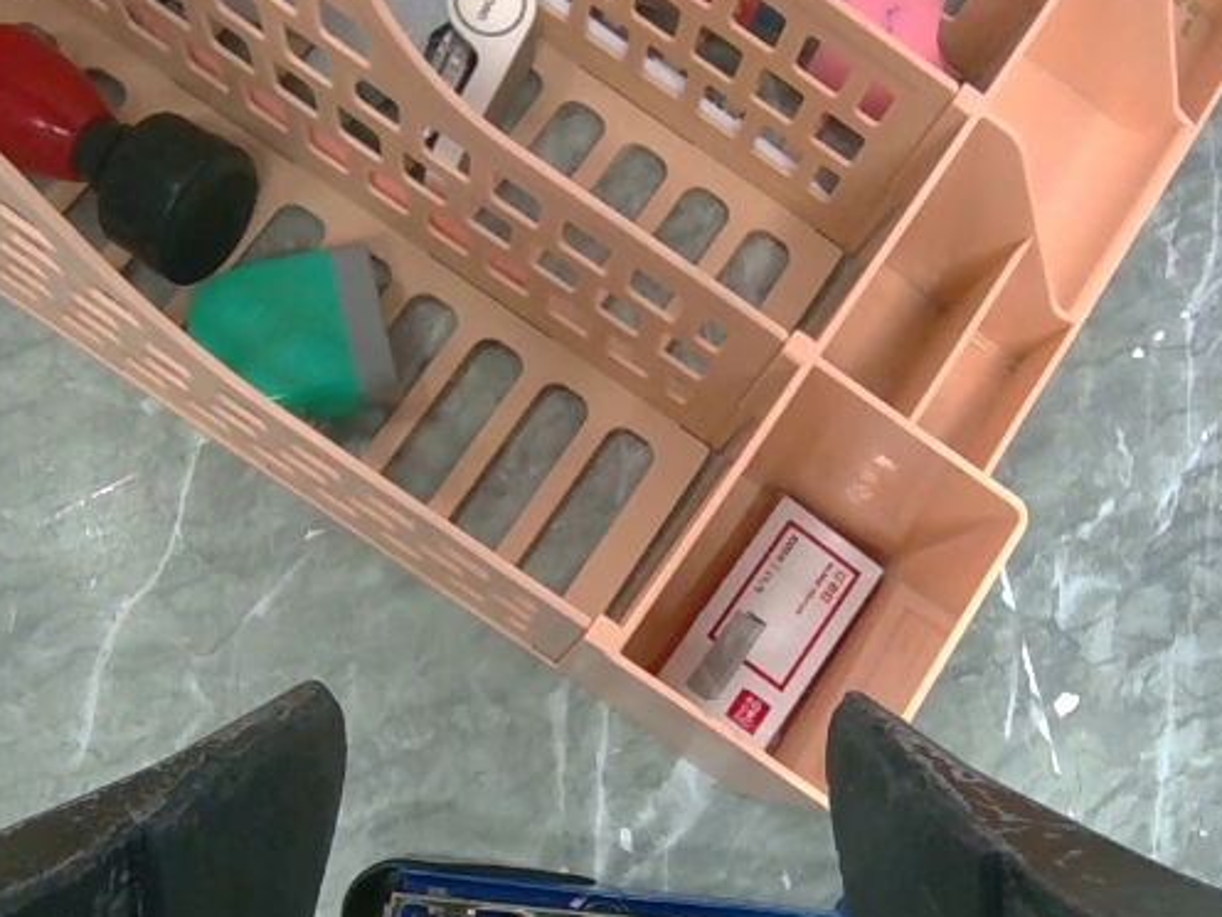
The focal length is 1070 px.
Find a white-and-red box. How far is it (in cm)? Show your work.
Pixel: (774, 615)
Opposite edges: (721, 585), (826, 657)
Apparent size = √((826 − 721)² + (657 − 585)²) = 127 px
Physical size ≈ 3.7 cm
Distance = focal length × physical size ÷ apparent size = 1070 × 3.7 ÷ 127 = 31.2 cm
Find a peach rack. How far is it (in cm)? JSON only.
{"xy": [964, 220], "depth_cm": 29.4}
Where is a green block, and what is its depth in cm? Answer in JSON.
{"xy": [296, 331], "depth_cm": 28.8}
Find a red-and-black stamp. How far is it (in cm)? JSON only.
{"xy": [89, 144], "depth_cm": 27.9}
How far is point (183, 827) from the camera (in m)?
0.095
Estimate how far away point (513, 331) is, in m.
0.319
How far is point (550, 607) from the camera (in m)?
0.228
